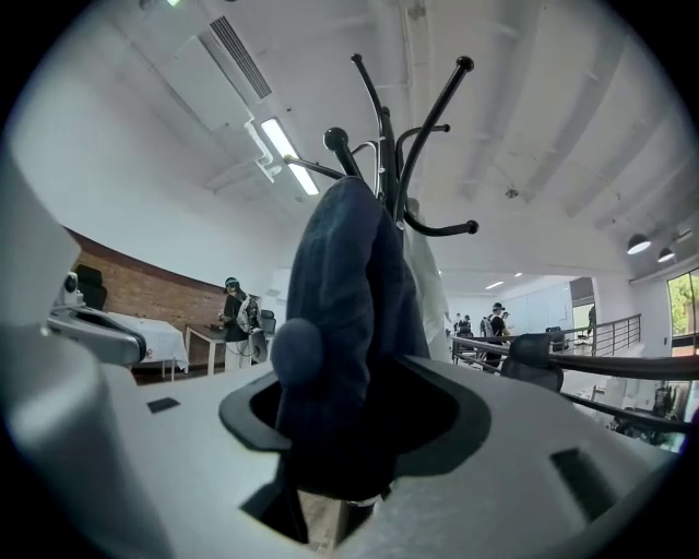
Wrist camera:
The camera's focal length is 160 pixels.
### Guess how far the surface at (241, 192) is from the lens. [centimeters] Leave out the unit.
256.8

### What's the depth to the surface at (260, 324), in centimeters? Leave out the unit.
200.9

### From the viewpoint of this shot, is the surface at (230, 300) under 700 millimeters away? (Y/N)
N

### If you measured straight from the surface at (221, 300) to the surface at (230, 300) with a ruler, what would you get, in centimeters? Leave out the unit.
99.9

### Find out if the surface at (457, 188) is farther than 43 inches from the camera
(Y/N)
Y

